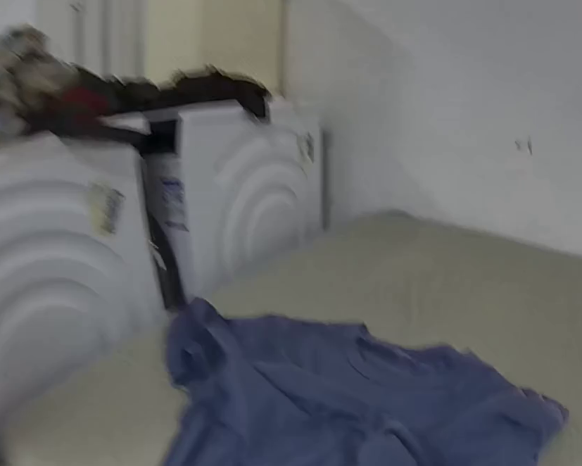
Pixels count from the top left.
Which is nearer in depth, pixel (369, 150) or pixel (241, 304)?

pixel (241, 304)

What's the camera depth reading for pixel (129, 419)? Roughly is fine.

~38 cm

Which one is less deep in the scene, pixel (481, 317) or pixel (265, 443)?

pixel (265, 443)

